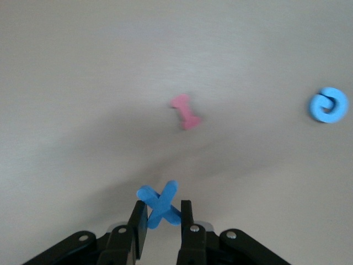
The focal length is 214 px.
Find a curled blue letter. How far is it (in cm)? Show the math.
Position in the image: (329, 105)
Endpoints: (316, 94), (341, 119)
Size in pixels = sqrt((341 - 316)^2 + (119 - 94)^2) = 35 px
Actual size ≈ 3.2 cm
Depth = focal length * actual size / size in pixels = 214 * 3.2 / 35 = 19.6 cm
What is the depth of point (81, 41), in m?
0.187
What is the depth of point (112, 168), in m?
0.205
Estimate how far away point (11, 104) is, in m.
0.195
